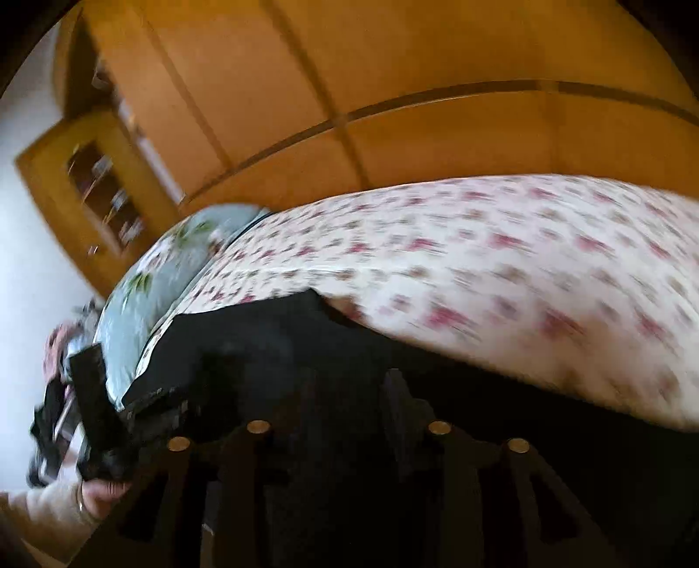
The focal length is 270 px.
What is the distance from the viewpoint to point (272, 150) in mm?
551

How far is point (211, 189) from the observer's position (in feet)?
2.501

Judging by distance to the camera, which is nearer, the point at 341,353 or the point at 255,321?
the point at 341,353

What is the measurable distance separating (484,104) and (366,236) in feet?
0.971

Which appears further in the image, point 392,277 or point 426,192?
point 426,192

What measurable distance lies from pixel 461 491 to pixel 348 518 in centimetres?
10.4

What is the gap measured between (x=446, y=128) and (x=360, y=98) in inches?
6.40

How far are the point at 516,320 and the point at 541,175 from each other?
28.8cm

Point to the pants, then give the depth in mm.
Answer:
(245, 350), 255 mm

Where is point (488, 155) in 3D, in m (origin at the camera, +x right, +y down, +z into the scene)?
(0.239, -0.249, 0.355)

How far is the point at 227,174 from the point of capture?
67.6 cm

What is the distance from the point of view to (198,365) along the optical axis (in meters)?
0.274

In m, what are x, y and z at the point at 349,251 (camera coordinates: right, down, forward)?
(0.004, -0.071, 0.361)

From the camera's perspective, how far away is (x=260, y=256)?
47.7cm

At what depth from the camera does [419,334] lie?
0.727 ft

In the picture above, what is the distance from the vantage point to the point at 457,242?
27.8cm

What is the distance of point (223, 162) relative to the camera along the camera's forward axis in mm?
645

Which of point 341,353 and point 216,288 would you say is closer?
point 341,353
